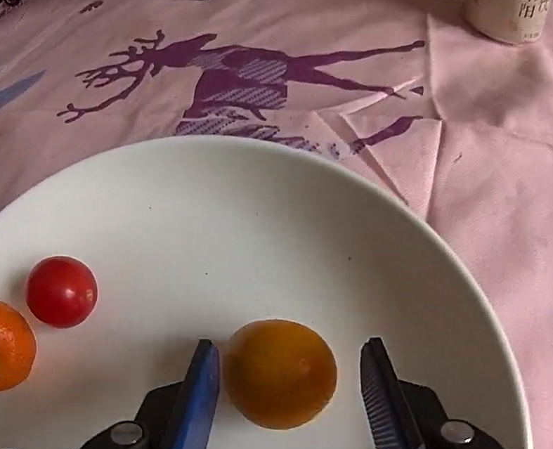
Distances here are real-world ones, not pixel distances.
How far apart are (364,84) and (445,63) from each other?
6.0 cm

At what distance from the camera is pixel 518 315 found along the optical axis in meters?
0.157

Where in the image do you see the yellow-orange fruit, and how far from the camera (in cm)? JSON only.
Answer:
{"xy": [280, 372], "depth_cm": 12.5}

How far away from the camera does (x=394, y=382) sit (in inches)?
3.56

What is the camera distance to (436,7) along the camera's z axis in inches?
11.57

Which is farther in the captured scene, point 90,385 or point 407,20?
point 407,20

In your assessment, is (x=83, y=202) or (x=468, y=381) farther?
(x=83, y=202)

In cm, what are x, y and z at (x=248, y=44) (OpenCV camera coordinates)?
(-2.0, -12.6, 28.4)

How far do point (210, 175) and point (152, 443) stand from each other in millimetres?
125

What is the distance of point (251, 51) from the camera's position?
0.907 ft

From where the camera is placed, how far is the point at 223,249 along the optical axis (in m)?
0.182

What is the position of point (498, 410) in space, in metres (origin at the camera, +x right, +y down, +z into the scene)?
(0.069, 0.058, 0.114)

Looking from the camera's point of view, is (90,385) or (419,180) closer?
(90,385)

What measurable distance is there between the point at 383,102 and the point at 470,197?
77 mm

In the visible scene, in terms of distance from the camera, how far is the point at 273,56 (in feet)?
0.882

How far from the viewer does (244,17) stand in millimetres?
309

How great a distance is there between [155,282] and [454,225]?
134mm

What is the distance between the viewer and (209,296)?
17.5 centimetres
